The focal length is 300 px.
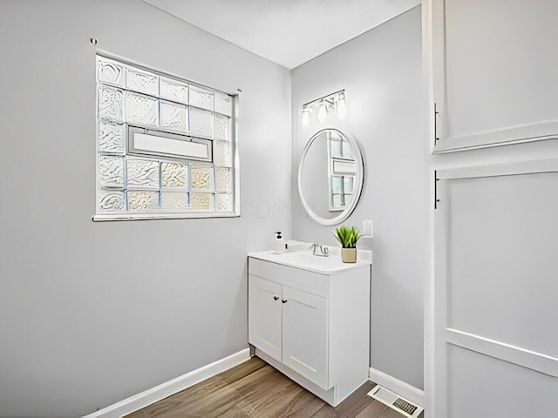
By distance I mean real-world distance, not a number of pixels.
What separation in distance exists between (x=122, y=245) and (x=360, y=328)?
1.65 m

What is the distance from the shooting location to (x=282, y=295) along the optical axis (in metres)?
2.12

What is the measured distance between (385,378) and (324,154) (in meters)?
1.71

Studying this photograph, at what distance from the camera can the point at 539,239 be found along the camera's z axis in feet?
3.63

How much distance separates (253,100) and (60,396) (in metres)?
2.31

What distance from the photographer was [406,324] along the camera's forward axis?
6.37 feet

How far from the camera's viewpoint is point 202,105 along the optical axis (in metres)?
2.25

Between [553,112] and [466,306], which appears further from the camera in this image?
[466,306]

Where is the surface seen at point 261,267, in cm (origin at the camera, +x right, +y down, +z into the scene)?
(-13, 46, 231)

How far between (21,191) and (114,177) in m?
0.47

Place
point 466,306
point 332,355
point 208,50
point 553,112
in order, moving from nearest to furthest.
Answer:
1. point 553,112
2. point 466,306
3. point 332,355
4. point 208,50

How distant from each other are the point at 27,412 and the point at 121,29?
2.14 meters

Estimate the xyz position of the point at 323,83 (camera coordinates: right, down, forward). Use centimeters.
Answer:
(37, -105, 248)

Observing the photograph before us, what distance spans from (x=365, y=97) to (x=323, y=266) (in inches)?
49.9

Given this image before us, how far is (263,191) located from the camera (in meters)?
2.56

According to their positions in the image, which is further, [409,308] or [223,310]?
[223,310]

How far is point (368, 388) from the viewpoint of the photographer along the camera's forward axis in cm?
204

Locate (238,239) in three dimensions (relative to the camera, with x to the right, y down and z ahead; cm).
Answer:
(-33, 25, 239)

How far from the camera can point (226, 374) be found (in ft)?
7.30

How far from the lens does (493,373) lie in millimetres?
1217

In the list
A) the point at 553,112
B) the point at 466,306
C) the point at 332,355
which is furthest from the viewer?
the point at 332,355

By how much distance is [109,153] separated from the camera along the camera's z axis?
71.5 inches
